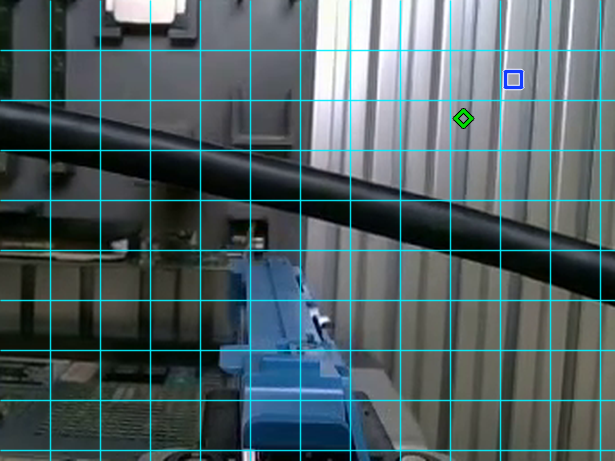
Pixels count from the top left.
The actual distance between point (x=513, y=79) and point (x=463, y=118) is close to 0.039 m.
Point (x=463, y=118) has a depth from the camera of 0.462 m.
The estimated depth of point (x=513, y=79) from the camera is 0.461 m.
